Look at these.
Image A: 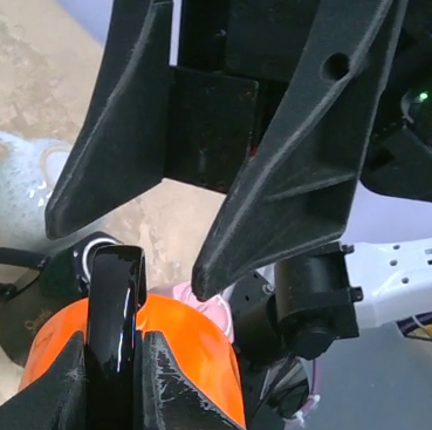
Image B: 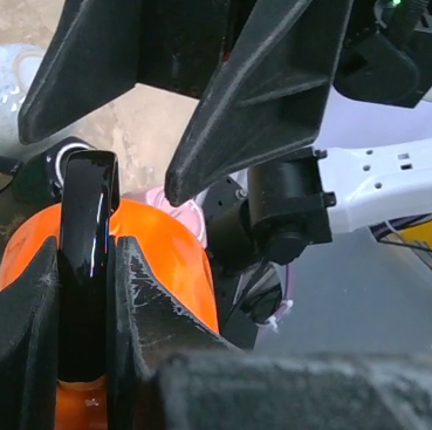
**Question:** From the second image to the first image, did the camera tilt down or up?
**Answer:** Up.

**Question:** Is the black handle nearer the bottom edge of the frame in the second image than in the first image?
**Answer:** No.

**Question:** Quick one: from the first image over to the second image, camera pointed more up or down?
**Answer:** Down.

